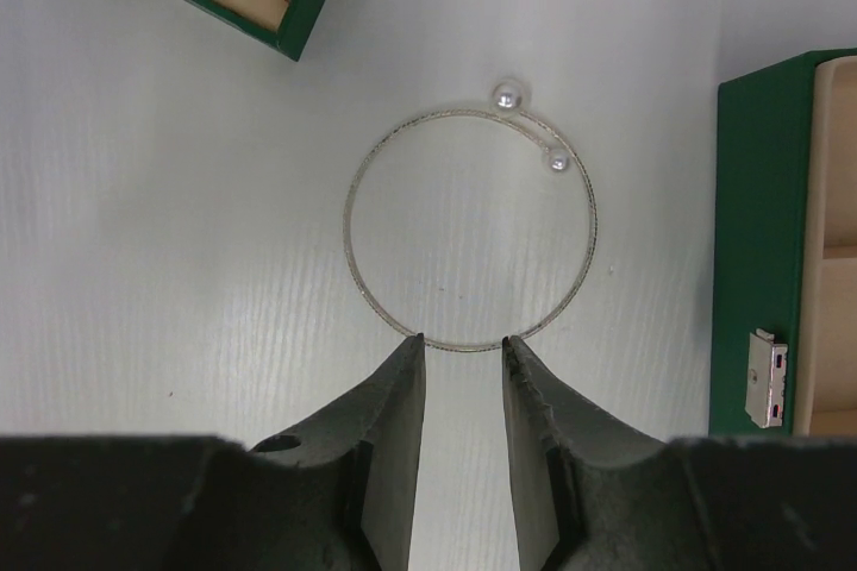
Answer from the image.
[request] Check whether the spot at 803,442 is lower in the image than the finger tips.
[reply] Yes
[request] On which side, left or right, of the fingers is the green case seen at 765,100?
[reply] Right
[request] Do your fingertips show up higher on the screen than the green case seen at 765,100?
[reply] No
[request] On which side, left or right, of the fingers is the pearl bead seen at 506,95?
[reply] Right
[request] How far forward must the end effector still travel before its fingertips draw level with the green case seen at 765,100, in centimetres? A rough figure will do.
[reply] Approx. 9 cm
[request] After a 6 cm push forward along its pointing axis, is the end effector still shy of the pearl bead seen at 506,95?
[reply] Yes
